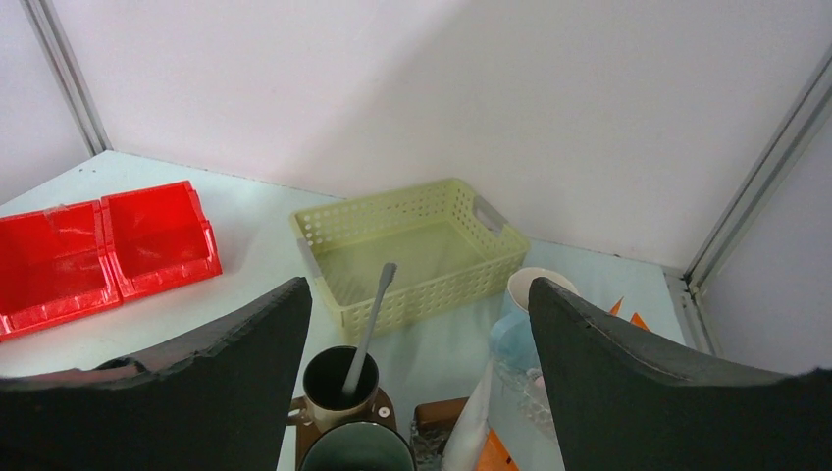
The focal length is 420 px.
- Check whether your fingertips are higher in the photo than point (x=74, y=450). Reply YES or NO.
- YES.
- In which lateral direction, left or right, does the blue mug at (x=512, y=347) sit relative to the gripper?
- Pretty sure it's right.
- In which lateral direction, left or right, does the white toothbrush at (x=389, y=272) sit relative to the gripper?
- Pretty sure it's left.
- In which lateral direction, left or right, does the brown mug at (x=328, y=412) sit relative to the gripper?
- Pretty sure it's left.
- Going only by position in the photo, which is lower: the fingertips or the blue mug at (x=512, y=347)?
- In the photo, the blue mug at (x=512, y=347) appears lower than the fingertips.
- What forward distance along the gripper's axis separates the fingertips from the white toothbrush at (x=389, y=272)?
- It's 13.2cm.
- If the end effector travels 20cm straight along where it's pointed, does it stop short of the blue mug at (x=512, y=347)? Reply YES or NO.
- NO
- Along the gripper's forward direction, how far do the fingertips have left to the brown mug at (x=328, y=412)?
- Roughly 2.7cm ahead of the tips.
